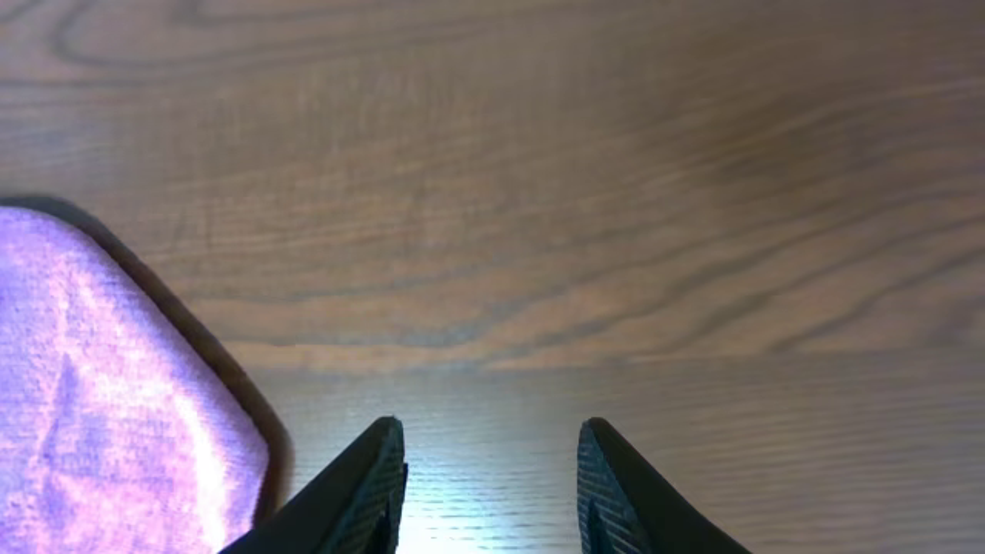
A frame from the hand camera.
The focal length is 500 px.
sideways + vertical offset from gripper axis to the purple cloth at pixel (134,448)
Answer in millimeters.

left 213 millimeters; down 147 millimeters

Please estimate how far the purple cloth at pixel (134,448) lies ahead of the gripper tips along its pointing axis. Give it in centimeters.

15.3 centimeters

